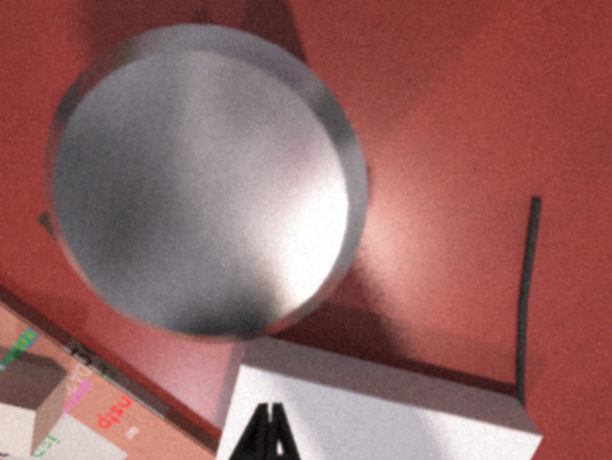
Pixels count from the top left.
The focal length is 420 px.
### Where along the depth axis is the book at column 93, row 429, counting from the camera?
Maybe 23.0 centimetres.

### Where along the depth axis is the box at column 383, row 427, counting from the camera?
Maybe 20.5 centimetres.

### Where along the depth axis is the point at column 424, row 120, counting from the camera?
Maybe 19.0 centimetres.

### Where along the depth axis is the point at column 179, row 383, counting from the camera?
Maybe 23.2 centimetres.

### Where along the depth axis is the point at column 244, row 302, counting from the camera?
Maybe 6.9 centimetres.

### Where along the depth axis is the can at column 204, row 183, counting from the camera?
Maybe 6.3 centimetres.

